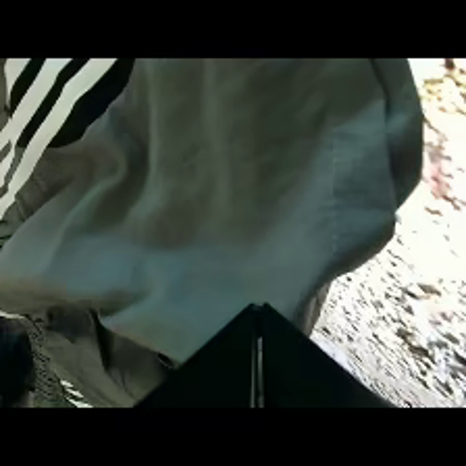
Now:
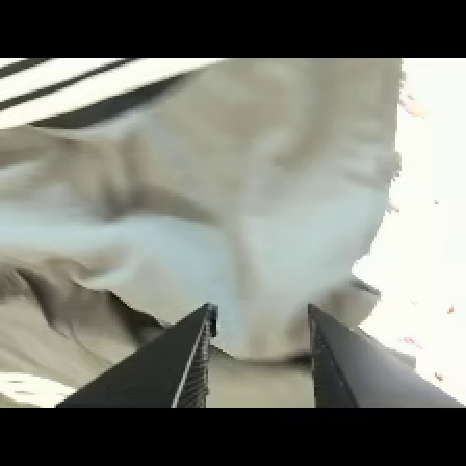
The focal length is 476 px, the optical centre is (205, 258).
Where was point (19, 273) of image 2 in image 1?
[86, 317]
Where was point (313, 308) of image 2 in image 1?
on the gripper
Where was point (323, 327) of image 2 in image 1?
on the gripper
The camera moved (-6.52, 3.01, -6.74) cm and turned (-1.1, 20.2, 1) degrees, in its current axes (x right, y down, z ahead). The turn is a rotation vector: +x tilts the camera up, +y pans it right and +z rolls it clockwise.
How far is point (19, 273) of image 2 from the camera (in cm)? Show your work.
Same point in image 1: (86, 317)
Lens distortion: small
Without the rotation = (86, 317) rotated by (1.1, -20.2, -1) degrees = (-117, 321)
Disparity in x = -117 - 19 = -136 px
Pixels from centre = -117 - 205 = -322 px
Depth = (focal length · move right - pixels from centre · move ahead) / disparity = (476 · (-6.52) - (-322) · (-6.74)) / (-136) = (-3103.52 - 2170.28) / (-136) = -5273.8 / (-136) = 38.8 cm
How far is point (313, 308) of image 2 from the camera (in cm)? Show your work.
Same point in image 1: it moves with the camera, so can't triangulate
Depth ≈ 16.1 cm
